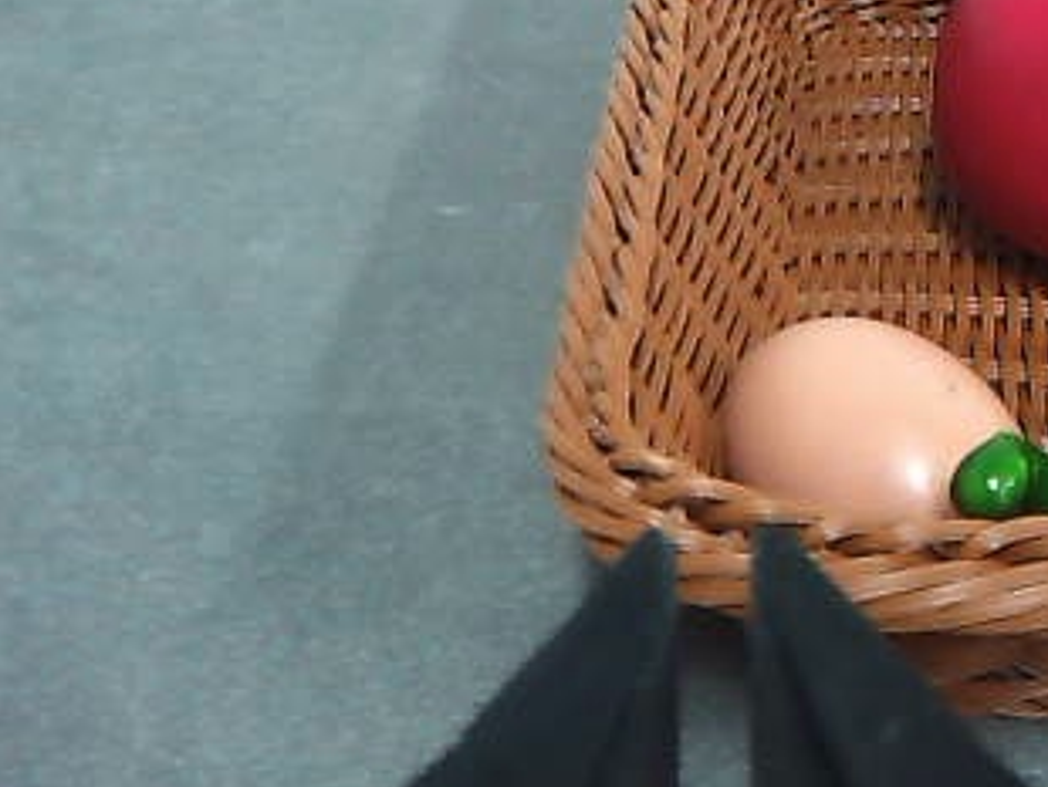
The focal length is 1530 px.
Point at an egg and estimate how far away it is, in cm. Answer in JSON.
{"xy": [850, 420], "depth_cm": 24.0}
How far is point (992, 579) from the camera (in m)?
0.197
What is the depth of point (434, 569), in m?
0.274
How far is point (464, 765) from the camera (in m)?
0.085
